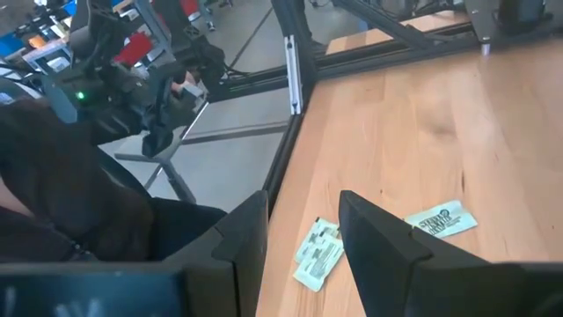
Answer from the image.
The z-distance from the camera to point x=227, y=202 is 1.8 m.
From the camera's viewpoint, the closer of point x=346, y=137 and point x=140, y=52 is point x=346, y=137.
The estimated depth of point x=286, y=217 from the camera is 0.4 m.
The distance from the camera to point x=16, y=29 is 3.2 m.
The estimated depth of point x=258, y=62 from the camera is 3.1 m.
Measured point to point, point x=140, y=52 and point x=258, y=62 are 1.9 m apart.
